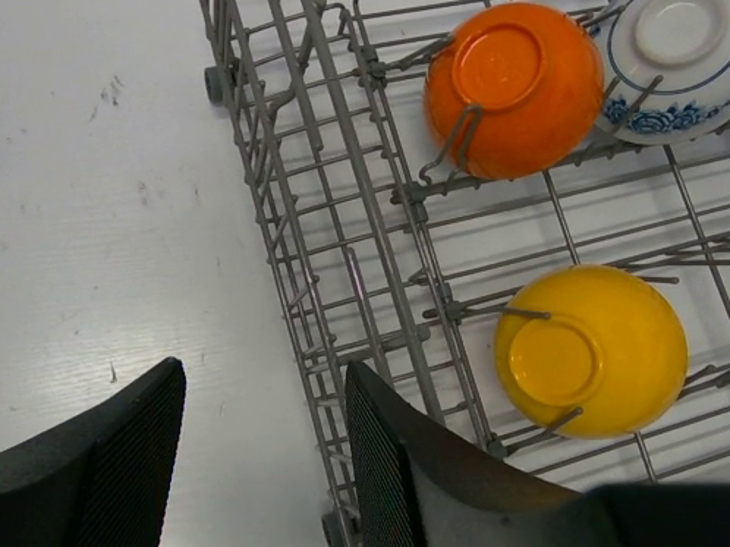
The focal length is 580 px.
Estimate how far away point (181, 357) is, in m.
0.408
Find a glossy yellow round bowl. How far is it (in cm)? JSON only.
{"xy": [607, 357], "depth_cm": 31.3}
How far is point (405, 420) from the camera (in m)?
0.102
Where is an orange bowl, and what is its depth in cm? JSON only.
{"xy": [519, 60], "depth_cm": 34.2}
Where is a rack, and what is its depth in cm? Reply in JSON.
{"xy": [461, 247], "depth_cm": 44.3}
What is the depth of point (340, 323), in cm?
41.9
